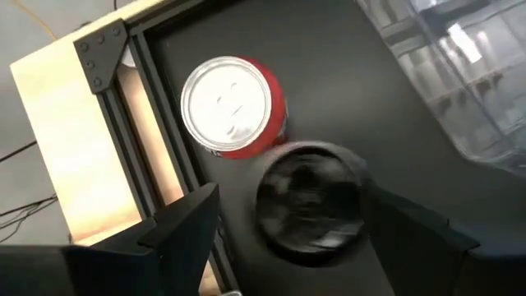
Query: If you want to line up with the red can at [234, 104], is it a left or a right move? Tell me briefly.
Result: Confirmed: left.
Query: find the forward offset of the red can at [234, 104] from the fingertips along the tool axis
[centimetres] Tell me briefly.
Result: Something like 5.7 centimetres.
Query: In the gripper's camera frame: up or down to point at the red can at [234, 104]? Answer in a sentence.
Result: Head up to aim at the red can at [234, 104].
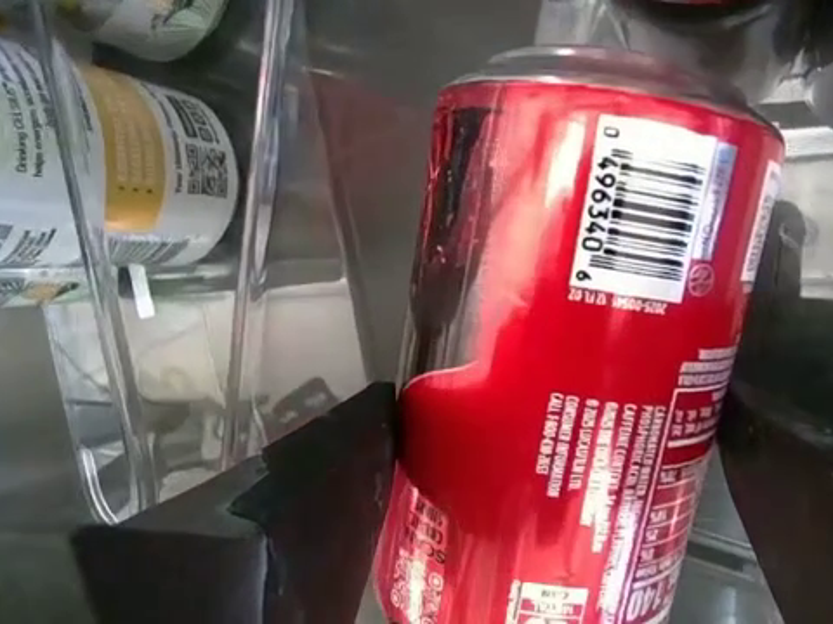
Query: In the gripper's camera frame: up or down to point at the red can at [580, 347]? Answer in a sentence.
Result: Head up to aim at the red can at [580, 347].
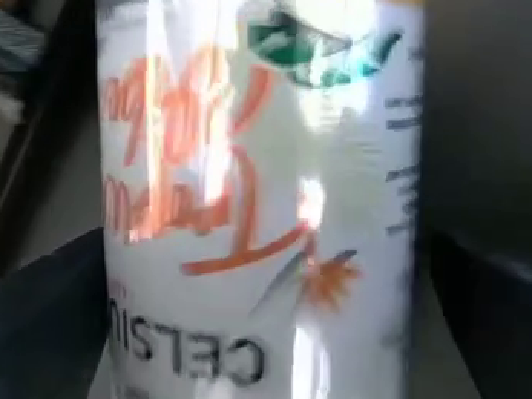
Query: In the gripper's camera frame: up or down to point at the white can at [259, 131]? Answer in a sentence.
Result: Head up to aim at the white can at [259, 131].
